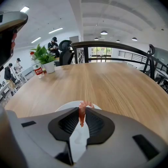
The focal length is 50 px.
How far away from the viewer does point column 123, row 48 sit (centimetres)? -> around 56.5 centimetres
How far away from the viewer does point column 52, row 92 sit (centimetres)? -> around 20.9 centimetres
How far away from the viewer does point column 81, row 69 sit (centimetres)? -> around 41.1 centimetres
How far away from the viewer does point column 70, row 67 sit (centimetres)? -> around 47.1 centimetres
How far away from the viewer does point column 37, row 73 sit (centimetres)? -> around 31.6 centimetres
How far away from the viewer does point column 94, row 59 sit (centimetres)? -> around 73.5 centimetres
